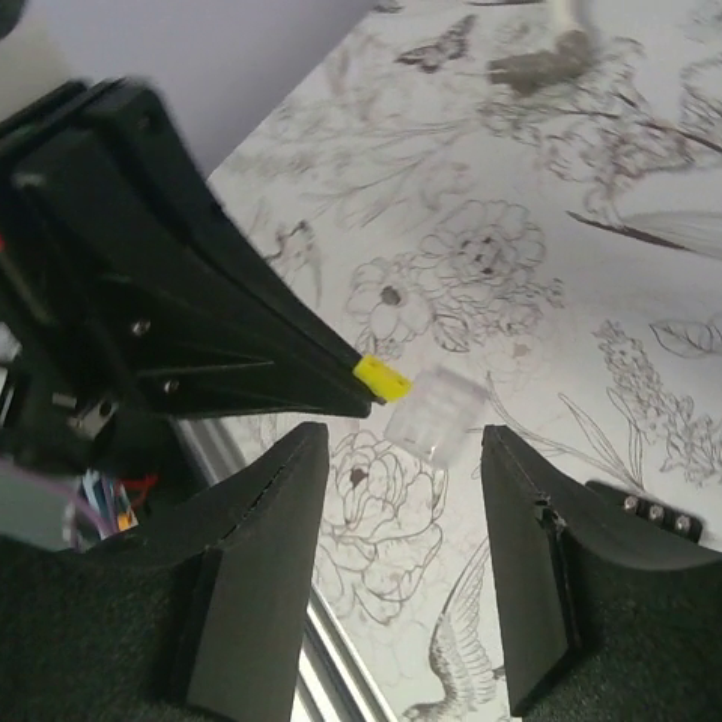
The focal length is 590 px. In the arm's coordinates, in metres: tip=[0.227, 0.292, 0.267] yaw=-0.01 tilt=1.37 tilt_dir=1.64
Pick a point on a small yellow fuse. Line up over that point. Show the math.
Small yellow fuse: pixel (379, 376)
Spot straight below the gripper: (568, 571)
Gap right in the image ≈ -0.020 m
Gap up in the image ≈ 0.037 m
Image right, in the arm's axes = (cos(yaw), sin(yaw)) = (cos(-0.01), sin(-0.01)) = (1.000, -0.010)
Image up, in the arm's axes = (-sin(yaw), cos(yaw)) = (0.010, 1.000)
Move = gap right × image right + gap up × image up = -0.020 × (1.000, -0.010) + 0.037 × (0.010, 1.000) = (-0.020, 0.037) m
Goal = tip + move = (0.227, 0.292) + (-0.020, 0.037) = (0.207, 0.329) m
Distance to move = √((-0.020)² + 0.037²) = 0.042 m
Lined up already (within 0.02 m)? 0.042 ≥ 0.02, so no
